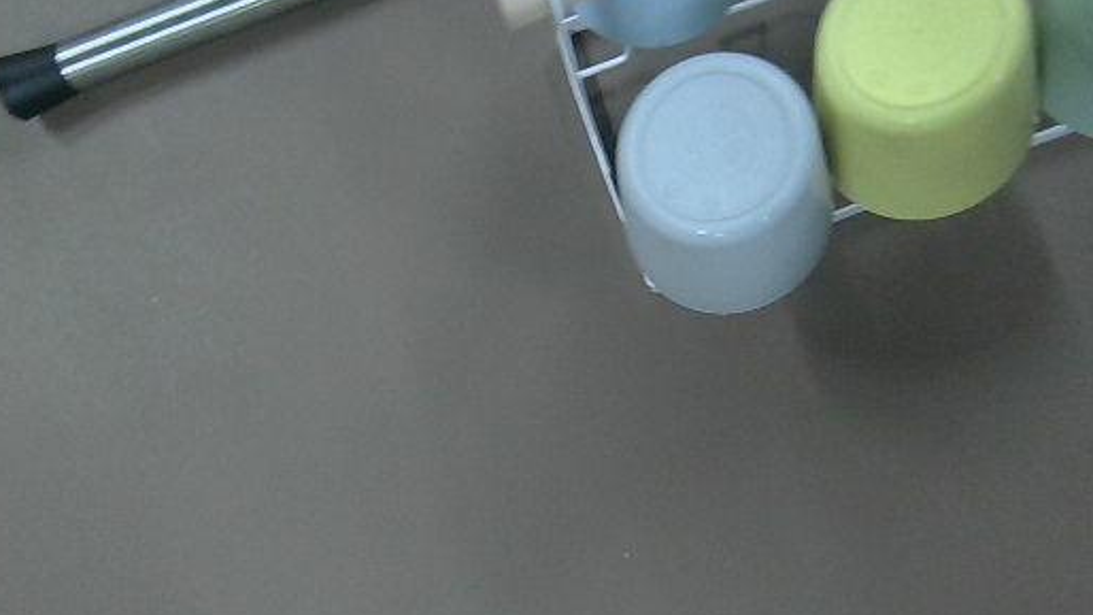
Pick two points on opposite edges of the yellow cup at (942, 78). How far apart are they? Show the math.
True size ≈ 6.3 cm
Edges: (815, 78), (1034, 78)
Size in pixels = 1034 - 815 = 219 px
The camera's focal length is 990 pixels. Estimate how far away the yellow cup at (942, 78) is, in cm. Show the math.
Distance from the camera = focal length · true size / size in pixels = 990 · 6.3 / 219 = 28.5 cm
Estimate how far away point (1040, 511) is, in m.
0.409
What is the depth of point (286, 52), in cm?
48.9
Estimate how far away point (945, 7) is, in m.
0.284
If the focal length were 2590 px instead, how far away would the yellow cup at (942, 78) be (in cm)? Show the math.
Distance from the camera = focal length · true size / size in pixels = 2590 · 6.3 / 219 = 74.5 cm
